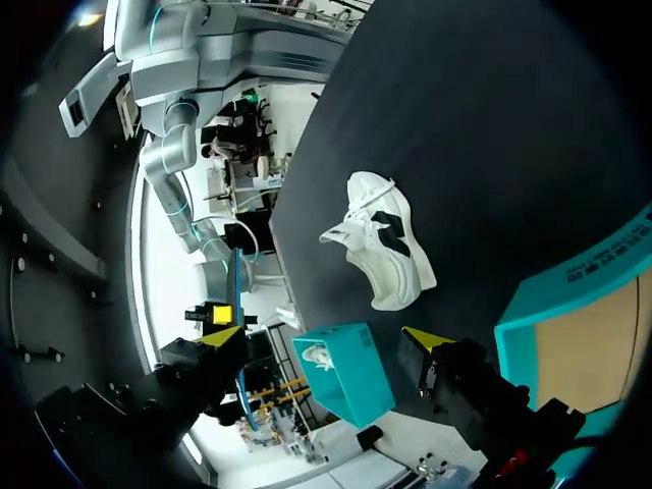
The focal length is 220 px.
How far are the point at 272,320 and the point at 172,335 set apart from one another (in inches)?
65.59

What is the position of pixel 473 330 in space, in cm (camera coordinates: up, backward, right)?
(-14.1, -29.0, 26.1)

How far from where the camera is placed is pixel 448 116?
0.25m

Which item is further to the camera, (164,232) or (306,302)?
(164,232)

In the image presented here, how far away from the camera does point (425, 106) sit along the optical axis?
28.5 cm

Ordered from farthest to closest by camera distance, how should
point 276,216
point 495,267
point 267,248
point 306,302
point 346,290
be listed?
point 267,248
point 276,216
point 306,302
point 346,290
point 495,267

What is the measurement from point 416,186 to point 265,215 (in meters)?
2.08

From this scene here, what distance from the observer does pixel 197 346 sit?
0.225 feet

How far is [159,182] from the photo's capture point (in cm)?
48.5

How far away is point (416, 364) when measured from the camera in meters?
0.07

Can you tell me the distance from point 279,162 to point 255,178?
44.0cm

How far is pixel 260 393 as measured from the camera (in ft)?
6.63

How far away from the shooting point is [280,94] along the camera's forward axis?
2723 millimetres

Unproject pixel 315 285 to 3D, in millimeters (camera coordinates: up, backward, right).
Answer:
(-143, -843, -33)

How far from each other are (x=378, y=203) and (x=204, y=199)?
3655 mm

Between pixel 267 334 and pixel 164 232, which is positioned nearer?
pixel 267 334

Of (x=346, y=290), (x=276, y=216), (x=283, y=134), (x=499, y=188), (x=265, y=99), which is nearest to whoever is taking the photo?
(x=499, y=188)

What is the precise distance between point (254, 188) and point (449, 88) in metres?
3.15

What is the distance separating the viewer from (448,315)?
336 mm

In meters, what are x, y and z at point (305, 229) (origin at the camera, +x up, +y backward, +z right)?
(0.077, -0.826, -0.071)

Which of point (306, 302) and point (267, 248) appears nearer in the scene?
point (306, 302)

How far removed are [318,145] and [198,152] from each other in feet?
13.65

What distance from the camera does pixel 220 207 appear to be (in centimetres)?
337.9
